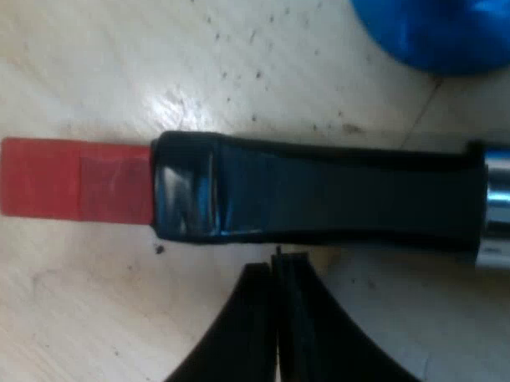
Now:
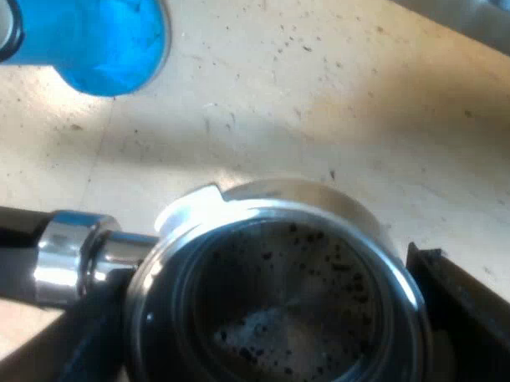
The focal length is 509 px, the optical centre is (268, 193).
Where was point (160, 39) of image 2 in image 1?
out of view
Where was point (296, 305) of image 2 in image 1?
out of view
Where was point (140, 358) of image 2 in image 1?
out of view
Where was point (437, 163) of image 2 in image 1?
out of view
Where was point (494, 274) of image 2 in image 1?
out of view
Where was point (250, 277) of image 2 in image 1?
out of view
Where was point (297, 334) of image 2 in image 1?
out of view
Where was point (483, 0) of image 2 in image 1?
out of view
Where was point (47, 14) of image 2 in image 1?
out of view
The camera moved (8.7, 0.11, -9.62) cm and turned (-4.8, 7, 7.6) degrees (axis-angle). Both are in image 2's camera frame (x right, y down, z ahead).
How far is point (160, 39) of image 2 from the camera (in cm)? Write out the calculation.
Match in image 1: out of view, so can't triangulate
Depth ≈ 18.9 cm
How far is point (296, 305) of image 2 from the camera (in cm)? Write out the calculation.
Match in image 1: out of view, so can't triangulate
Depth ≈ 11.9 cm
